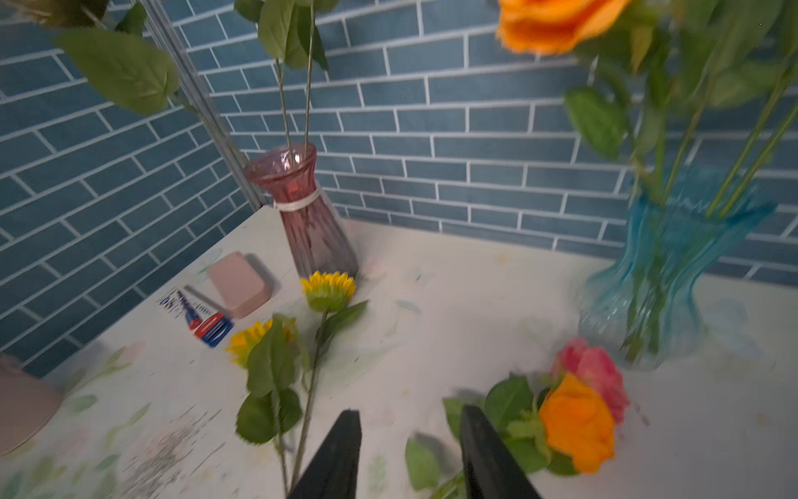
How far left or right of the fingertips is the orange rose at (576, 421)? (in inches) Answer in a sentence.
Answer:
To line the gripper up with the orange rose at (576, 421), it needs to move 5.7 inches right.
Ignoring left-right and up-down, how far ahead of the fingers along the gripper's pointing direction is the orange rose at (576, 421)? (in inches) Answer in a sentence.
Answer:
The fingertips would draw even with the orange rose at (576, 421) after a forward move of 3.7 inches.
